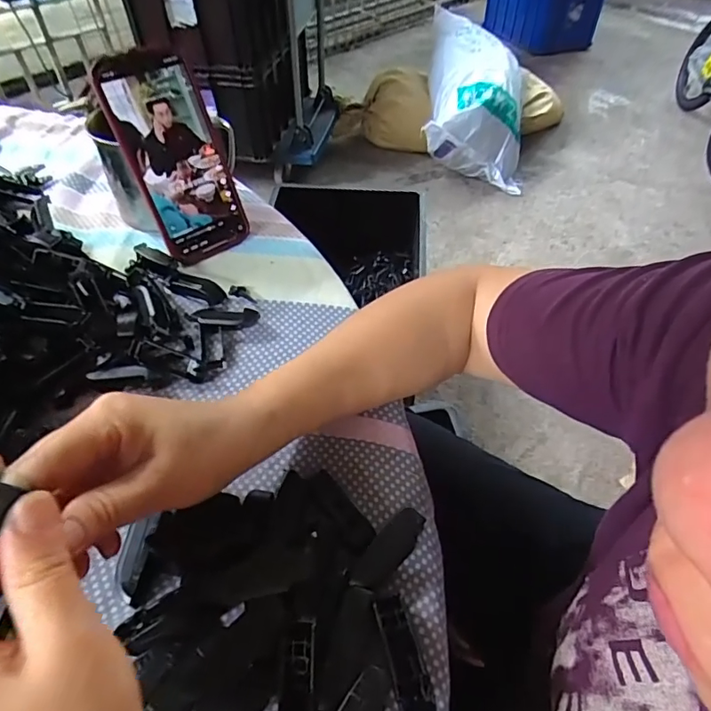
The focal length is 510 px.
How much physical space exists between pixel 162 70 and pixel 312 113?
6.848 feet

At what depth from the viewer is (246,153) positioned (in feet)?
6.249

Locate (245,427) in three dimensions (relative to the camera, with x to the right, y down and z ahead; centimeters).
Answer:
(-5.5, 3.6, 25.8)

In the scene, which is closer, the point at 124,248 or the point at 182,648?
the point at 182,648

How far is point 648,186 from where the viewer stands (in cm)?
212.2

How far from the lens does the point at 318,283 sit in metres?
0.444

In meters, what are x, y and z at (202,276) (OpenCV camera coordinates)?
(-0.132, -0.068, 0.441)

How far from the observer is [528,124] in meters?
2.259

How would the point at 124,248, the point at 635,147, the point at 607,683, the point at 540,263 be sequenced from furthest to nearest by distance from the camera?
the point at 635,147, the point at 540,263, the point at 124,248, the point at 607,683

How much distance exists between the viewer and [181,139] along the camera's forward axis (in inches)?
16.72

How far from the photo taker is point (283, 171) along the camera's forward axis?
202.0 centimetres

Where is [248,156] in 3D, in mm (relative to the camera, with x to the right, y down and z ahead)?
(-400, -742, 1919)

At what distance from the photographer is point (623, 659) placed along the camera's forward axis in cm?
26.7

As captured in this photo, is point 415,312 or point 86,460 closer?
point 86,460

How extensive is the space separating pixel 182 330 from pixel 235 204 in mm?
135

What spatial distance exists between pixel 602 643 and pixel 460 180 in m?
1.980

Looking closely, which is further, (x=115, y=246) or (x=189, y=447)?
(x=115, y=246)

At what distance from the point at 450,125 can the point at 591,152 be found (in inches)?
34.69

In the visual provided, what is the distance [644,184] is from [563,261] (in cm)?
62.5

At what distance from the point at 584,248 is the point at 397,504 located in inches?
70.51

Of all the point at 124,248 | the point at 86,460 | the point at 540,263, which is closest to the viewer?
the point at 86,460

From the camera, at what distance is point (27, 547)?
169 mm

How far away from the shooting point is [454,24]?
2065 mm
